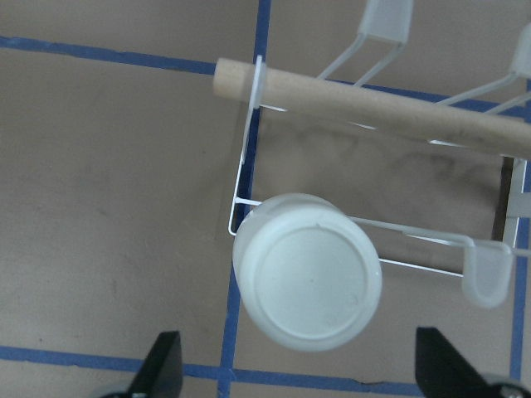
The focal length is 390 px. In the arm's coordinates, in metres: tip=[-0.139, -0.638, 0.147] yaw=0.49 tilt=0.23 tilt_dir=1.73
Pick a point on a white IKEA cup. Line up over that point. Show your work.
White IKEA cup: pixel (309, 271)
Going straight down, the gripper lands at: (295, 337)
Gap right in the image ≈ 0.004 m
Gap up in the image ≈ 0.027 m
Image right, in the arm's axes = (cos(yaw), sin(yaw)) = (cos(0.49), sin(0.49)) = (0.882, 0.471)
Image up, in the arm's axes = (-sin(yaw), cos(yaw)) = (-0.471, 0.882)
Move = gap right × image right + gap up × image up = 0.004 × (0.882, 0.471) + 0.027 × (-0.471, 0.882) = (-0.009, 0.026) m
Target = tip + move = (-0.139, -0.638) + (-0.009, 0.026) = (-0.148, -0.612) m
Distance to move = √((-0.009)² + 0.026²) = 0.028 m
Lined up already (within 0.02 m)? 0.028 ≥ 0.02, so no
